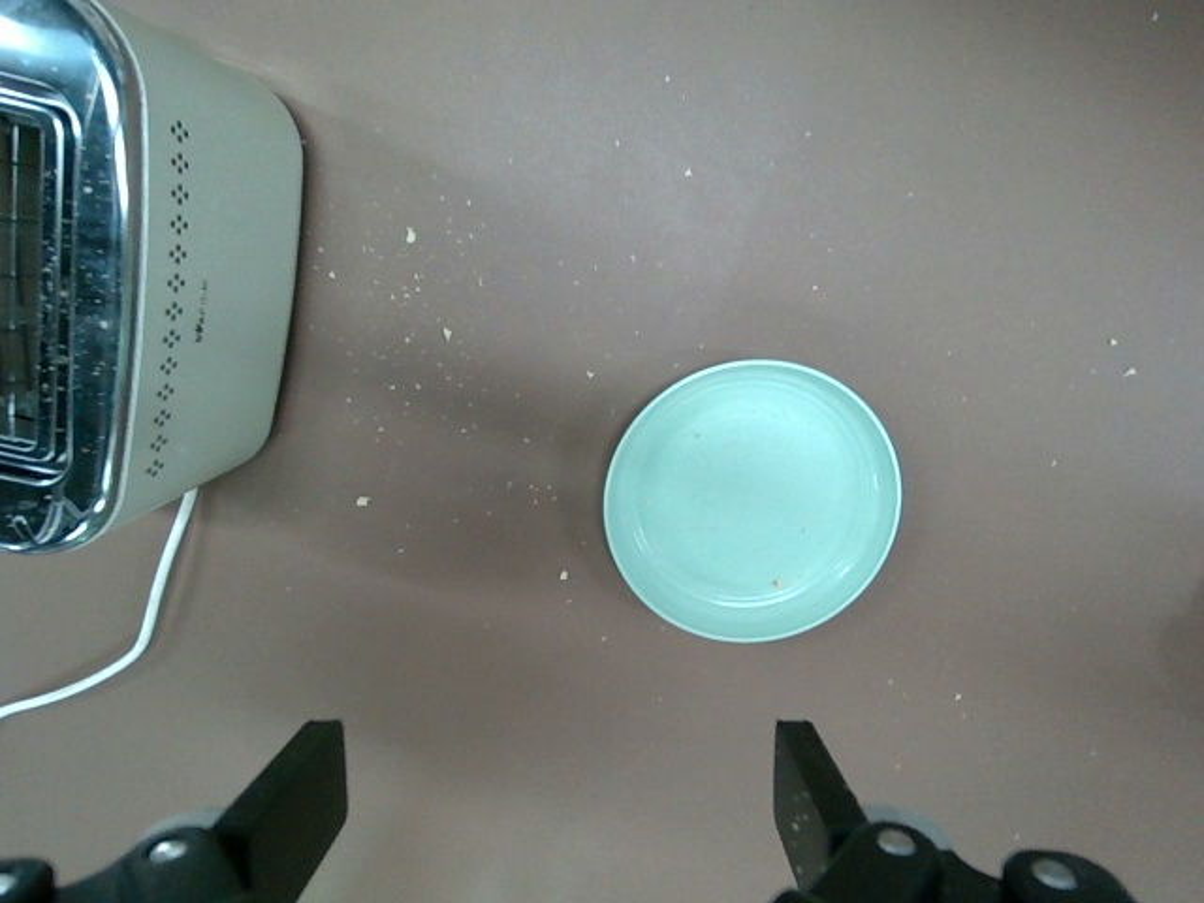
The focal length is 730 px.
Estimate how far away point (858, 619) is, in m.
0.535
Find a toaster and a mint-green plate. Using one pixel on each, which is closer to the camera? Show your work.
Toaster: at (153, 160), depth ≈ 30.2 cm
Mint-green plate: at (755, 499), depth ≈ 50.8 cm
Depths: 30.2 < 50.8
Closer to the camera: toaster
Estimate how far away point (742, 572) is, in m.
0.521
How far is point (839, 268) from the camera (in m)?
0.472
